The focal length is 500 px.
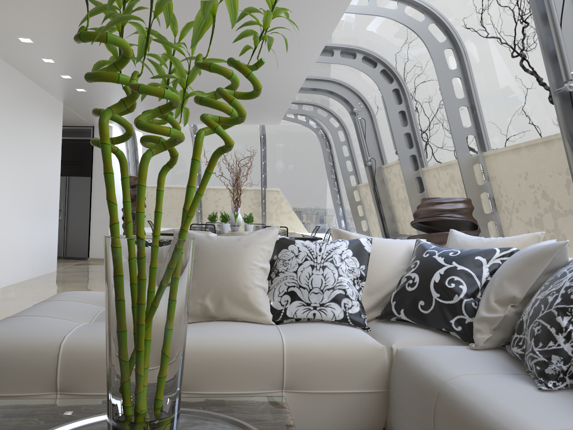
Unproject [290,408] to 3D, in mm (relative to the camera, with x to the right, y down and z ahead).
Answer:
(18, 820, 2106)

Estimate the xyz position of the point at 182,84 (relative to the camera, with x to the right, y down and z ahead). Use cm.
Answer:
(-27, -33, 127)

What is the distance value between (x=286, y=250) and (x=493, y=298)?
1.05 meters

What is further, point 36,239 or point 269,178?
point 269,178

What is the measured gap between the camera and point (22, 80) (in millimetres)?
6866

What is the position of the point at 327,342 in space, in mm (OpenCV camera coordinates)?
(181, 562, 2180)

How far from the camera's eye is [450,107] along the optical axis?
494 cm

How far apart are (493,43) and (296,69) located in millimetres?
2520

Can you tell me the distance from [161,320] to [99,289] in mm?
5978

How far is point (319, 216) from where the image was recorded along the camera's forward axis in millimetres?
11553

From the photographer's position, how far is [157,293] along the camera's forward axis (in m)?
1.05

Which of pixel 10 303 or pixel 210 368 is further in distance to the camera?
pixel 10 303

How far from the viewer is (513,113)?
4.40 m

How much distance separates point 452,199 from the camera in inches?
161

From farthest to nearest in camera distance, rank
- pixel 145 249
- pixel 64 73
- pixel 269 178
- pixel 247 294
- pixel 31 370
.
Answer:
1. pixel 269 178
2. pixel 64 73
3. pixel 247 294
4. pixel 31 370
5. pixel 145 249

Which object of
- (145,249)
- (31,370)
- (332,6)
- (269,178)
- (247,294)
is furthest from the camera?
(269,178)

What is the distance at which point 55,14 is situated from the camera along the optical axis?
4787 millimetres

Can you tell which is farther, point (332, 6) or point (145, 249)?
point (332, 6)

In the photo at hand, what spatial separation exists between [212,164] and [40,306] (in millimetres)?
2049

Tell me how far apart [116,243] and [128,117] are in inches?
362

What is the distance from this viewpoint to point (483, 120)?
489 cm

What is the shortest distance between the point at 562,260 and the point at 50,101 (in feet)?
26.4

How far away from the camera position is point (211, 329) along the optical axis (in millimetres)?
2254
